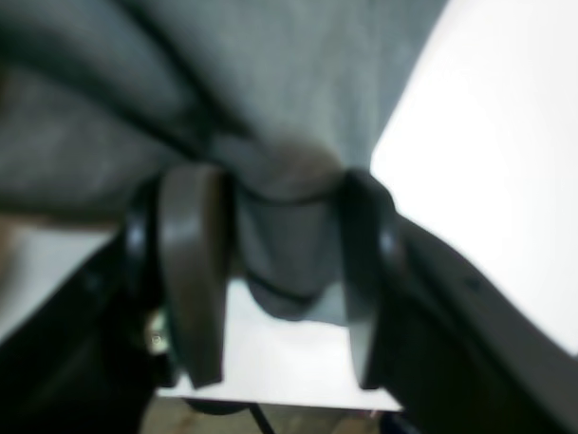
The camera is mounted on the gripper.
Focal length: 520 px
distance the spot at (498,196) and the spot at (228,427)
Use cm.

My estimate is 100.2 cm.

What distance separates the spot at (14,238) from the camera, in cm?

I'd estimate 9.7 cm.

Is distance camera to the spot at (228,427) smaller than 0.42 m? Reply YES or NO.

NO.

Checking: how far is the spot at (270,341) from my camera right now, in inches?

Somewhere near 5.2 in.

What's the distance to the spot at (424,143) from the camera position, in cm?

Roughly 12.9 cm from the viewpoint.

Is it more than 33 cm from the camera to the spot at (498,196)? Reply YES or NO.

NO.

